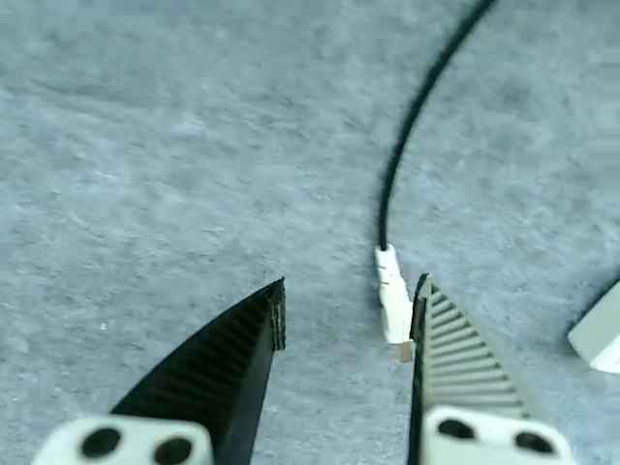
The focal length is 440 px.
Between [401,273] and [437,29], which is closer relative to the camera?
[437,29]

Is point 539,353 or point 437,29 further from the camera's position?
point 539,353

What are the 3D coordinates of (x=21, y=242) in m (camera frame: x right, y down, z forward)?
(-0.120, 0.004, 0.182)

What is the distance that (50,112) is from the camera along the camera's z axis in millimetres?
154

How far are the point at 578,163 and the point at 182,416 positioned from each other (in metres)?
0.16

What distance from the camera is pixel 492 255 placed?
0.18 metres

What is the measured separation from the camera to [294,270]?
186mm

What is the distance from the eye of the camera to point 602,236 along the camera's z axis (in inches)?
6.89

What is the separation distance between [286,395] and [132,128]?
0.15 m

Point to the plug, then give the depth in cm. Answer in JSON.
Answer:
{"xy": [392, 303], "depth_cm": 17.9}

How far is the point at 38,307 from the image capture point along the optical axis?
20.0cm

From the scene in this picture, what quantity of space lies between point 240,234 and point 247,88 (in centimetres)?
5.8

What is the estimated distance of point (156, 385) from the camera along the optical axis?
0.290 feet

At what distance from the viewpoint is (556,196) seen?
0.545 ft

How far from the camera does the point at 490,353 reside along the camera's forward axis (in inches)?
3.79

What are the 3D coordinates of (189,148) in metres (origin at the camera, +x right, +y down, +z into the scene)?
(-0.044, -0.031, 0.159)

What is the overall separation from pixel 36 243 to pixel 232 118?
0.10 metres

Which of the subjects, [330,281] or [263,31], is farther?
[330,281]
